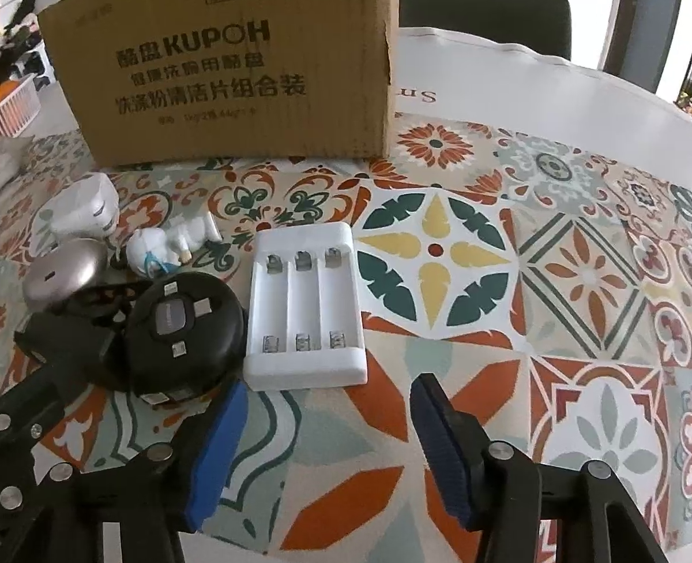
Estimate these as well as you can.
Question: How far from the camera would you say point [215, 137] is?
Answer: It's about 8.1 in away.

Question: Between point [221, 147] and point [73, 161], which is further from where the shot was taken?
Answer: I think point [73, 161].

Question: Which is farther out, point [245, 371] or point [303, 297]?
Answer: The more distant is point [303, 297].

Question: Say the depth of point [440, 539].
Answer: Roughly 4.0 in from the viewpoint.

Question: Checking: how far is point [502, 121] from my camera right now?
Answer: 10.1 in.

